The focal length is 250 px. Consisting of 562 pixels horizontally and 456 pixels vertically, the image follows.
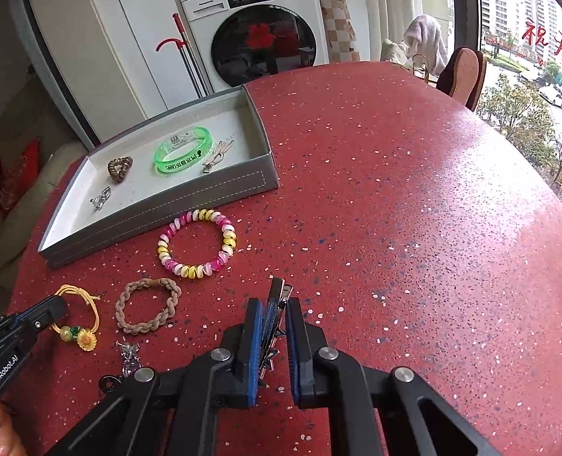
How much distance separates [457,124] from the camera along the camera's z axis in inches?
9.54

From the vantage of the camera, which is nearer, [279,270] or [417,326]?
[417,326]

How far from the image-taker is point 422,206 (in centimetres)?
17.7

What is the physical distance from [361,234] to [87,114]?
1160mm

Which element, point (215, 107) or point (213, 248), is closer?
point (213, 248)

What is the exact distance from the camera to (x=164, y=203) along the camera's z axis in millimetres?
195

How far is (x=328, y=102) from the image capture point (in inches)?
12.28

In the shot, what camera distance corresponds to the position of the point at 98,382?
0.12 meters

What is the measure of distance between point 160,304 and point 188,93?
1.27m

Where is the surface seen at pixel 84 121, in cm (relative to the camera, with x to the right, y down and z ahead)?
(-85.2, -48.9, 76.5)

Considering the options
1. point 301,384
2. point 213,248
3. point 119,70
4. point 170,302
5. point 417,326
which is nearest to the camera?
point 301,384

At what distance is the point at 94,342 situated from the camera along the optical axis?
0.15m

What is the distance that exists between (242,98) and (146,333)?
32.8 centimetres

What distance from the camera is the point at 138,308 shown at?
0.16 metres

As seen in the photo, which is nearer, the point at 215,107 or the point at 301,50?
the point at 215,107

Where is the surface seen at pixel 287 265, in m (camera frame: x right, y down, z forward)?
(0.004, 0.025, 0.167)

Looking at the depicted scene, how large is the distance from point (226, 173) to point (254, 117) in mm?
128

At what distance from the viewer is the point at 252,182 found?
0.667ft

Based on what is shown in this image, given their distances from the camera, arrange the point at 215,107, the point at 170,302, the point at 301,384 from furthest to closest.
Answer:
the point at 215,107, the point at 170,302, the point at 301,384

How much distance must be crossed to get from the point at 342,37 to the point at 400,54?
595 mm

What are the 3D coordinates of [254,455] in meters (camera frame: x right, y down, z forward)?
(-0.013, 0.124, 0.093)

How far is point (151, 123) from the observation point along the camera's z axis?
32.5 cm

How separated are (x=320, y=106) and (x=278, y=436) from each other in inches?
13.80
